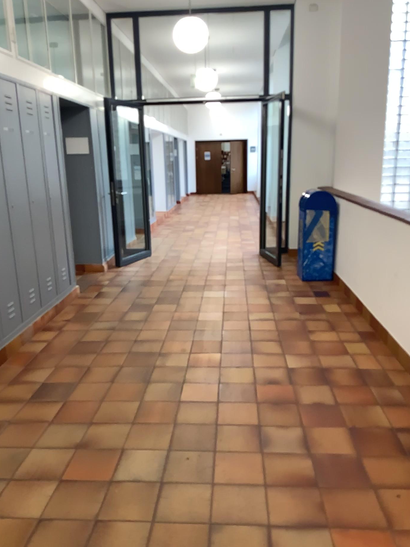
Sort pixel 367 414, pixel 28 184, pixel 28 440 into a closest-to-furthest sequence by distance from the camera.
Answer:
pixel 28 440 → pixel 367 414 → pixel 28 184

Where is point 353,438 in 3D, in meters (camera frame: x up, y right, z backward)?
(-0.90, 0.81, -2.57)

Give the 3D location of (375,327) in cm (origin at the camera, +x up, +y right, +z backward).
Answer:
(-48, 152, -419)

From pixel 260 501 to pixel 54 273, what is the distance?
3.37 meters

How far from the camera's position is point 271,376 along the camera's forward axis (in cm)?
332

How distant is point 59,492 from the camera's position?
2.18 meters

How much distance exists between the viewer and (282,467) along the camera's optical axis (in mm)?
2339

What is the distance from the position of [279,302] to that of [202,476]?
9.43ft

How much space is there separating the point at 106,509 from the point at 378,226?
3.11 m

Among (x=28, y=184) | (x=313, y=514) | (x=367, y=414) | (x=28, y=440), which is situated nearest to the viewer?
(x=313, y=514)

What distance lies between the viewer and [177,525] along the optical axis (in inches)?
78.2

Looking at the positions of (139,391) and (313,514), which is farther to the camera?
(139,391)

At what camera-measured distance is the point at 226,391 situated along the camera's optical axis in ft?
10.2

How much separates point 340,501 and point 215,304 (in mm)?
2922

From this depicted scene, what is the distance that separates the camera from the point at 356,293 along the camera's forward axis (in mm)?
4650

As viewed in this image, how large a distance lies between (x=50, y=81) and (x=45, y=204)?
1194 millimetres

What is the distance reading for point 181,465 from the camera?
2.37 meters

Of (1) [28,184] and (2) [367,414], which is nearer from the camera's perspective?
(2) [367,414]

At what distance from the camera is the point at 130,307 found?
487cm

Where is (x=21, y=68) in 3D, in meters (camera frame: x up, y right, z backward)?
(1.76, -1.58, -4.00)

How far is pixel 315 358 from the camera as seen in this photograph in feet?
11.8

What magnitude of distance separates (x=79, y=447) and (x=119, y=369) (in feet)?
3.18
